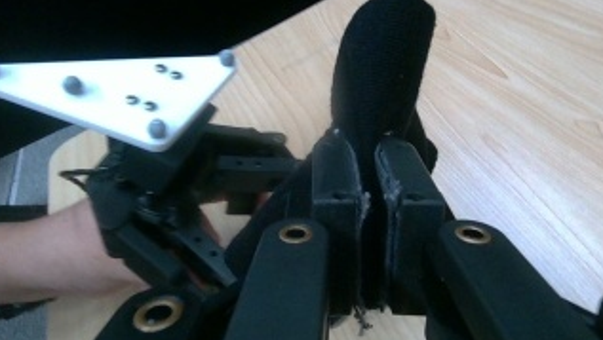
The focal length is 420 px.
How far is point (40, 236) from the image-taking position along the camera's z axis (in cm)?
24.9

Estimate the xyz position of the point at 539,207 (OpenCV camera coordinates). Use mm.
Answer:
(149, 24, 252)

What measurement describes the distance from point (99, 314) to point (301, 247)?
0.958 ft

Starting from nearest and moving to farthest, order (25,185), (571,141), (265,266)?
1. (265,266)
2. (571,141)
3. (25,185)

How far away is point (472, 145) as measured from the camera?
0.29m

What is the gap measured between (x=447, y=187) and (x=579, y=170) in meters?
0.08

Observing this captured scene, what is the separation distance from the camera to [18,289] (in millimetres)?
261

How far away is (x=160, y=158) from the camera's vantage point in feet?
0.60

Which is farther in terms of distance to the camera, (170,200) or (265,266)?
(170,200)

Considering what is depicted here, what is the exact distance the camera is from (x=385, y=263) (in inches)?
3.18

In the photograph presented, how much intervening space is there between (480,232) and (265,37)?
42.9 centimetres

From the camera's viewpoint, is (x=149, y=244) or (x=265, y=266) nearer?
(x=265, y=266)

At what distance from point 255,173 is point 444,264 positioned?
0.17m

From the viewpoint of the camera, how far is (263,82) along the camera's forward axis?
412mm

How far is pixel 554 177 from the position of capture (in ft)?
0.85

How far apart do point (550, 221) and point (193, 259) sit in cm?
20.8

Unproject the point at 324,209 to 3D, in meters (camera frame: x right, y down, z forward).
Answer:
(0.004, 0.007, 0.075)

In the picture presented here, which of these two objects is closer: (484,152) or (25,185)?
(484,152)

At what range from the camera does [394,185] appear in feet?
0.26

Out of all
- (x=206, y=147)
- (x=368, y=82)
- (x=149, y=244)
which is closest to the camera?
(x=368, y=82)

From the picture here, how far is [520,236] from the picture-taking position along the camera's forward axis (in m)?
0.25

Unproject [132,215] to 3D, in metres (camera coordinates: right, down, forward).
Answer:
(-0.076, 0.020, 0.189)

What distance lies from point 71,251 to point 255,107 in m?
0.20
